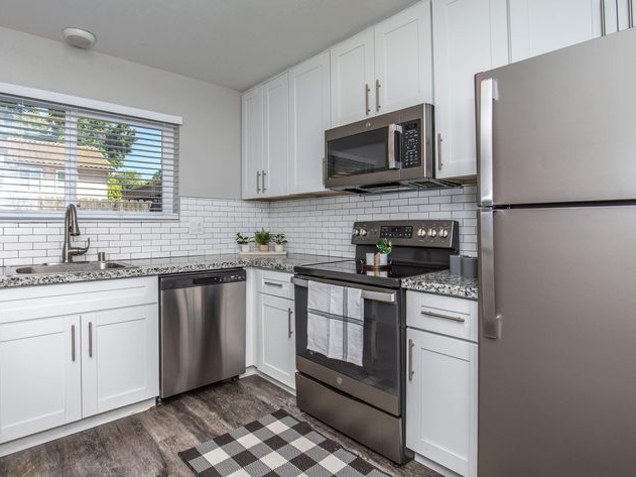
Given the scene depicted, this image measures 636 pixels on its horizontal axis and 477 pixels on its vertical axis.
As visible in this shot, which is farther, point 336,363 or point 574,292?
point 336,363

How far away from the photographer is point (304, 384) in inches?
90.0

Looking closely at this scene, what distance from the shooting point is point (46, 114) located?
2.62 meters

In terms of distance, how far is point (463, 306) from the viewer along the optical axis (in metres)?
1.58

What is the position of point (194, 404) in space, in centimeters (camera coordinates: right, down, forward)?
(-80, 107, 247)

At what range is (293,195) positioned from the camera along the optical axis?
301 cm

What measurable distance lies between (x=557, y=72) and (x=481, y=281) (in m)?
0.76

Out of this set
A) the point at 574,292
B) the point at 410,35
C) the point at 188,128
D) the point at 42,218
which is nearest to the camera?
the point at 574,292

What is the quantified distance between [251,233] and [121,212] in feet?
3.67

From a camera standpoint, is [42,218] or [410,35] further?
[42,218]

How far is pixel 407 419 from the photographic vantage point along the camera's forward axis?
1.79 m

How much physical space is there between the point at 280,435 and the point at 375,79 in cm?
211

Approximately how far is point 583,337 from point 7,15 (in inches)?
131

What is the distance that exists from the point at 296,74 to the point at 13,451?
2.85 metres

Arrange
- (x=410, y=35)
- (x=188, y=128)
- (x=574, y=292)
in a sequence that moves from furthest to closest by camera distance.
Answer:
(x=188, y=128) → (x=410, y=35) → (x=574, y=292)

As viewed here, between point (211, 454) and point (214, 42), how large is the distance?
8.24 feet

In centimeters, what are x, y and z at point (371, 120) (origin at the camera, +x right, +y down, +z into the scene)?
(31, -68, 217)

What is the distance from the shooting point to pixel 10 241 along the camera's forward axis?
2448mm

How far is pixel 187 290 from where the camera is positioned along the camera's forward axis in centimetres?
252

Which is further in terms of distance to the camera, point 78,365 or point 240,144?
point 240,144

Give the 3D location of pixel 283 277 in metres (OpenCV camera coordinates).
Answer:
(-0.23, 0.27, 2.58)

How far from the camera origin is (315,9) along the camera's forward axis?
2.18 meters

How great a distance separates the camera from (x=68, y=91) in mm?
2652
